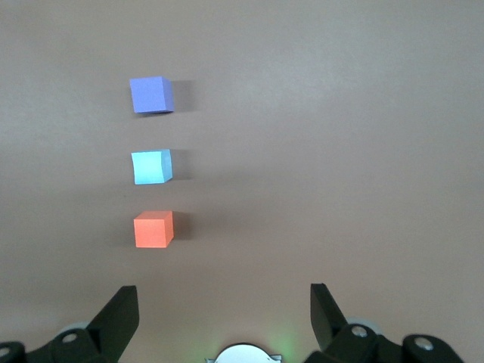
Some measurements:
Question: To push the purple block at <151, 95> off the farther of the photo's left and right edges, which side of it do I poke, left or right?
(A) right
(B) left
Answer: B

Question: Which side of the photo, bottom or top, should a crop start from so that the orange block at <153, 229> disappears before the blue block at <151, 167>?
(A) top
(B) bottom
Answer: B

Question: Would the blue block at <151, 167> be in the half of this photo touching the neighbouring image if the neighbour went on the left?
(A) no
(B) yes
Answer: B

